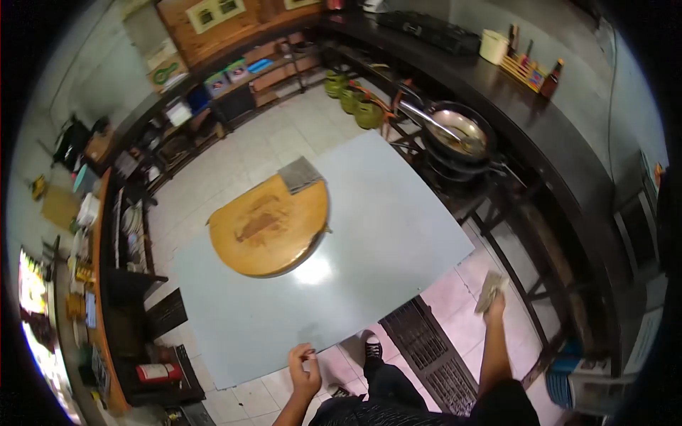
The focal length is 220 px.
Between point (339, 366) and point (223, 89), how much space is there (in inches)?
92.49

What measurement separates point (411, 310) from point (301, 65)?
2225 millimetres

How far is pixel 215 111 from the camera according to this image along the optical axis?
5.376 ft

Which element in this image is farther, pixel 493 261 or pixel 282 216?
pixel 493 261

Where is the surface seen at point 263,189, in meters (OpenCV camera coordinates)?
(-0.264, -0.111, 0.707)

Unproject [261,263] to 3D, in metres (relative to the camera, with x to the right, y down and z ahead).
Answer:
(-0.239, 0.127, 0.622)

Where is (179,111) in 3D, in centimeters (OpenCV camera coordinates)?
(-143.5, -98.8, 136.2)

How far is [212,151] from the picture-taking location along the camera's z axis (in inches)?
71.15

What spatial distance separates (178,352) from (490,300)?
192.2 centimetres

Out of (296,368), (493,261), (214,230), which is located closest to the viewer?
(296,368)

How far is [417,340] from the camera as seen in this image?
3.760 feet

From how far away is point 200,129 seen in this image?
1.655 metres

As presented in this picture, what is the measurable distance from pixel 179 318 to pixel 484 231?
2.265m

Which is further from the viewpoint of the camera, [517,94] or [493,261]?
[493,261]

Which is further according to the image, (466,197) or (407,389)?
(466,197)

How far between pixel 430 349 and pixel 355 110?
180.0cm

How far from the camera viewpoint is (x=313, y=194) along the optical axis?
26.66 inches

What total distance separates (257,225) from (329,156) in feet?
1.072

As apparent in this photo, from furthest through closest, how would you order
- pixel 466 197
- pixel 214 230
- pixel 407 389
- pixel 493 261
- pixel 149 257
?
pixel 149 257 > pixel 493 261 > pixel 466 197 > pixel 214 230 > pixel 407 389

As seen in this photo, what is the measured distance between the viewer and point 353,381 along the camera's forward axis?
1022 millimetres

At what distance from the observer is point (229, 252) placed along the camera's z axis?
2.118 feet

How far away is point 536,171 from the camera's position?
2.367 feet

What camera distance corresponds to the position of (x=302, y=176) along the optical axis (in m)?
0.701
